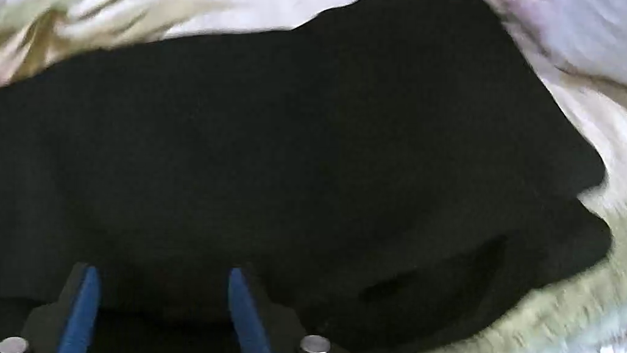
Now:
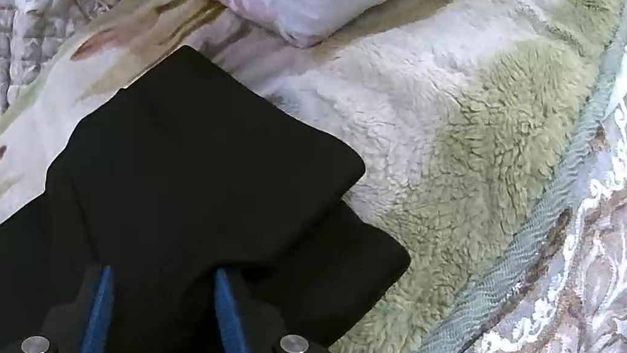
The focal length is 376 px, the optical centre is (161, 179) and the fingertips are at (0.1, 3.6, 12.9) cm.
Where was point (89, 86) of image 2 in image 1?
out of view
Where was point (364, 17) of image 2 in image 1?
[615, 85]
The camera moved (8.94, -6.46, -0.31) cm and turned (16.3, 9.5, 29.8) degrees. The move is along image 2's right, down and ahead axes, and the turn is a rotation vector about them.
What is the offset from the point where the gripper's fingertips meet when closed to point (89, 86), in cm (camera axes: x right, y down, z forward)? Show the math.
In image 1: out of view, so can't triangulate
Estimated depth ≈ 31.1 cm
Right of the camera ≈ -6.2 cm
Down from the camera ≈ -7.9 cm
From the fingertips = (right, down, depth) - fingertips = (-6.2, -7.9, 31.1) - (0.1, 3.6, 12.9) = (-6.3, -11.5, 18.2) cm
Would closing now pinch that exact spot? no
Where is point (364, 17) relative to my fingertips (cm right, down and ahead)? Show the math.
In image 1: (615, 85)
Lens distortion: too large to triangulate
Estimated depth ≈ 17.3 cm
Right of the camera ≈ 11.3 cm
Down from the camera ≈ -9.0 cm
From the fingertips = (right, down, depth) - fingertips = (11.3, -9.0, 17.3) - (0.1, 3.6, 12.9) = (11.2, -12.6, 4.4) cm
Would closing now pinch that exact spot? no
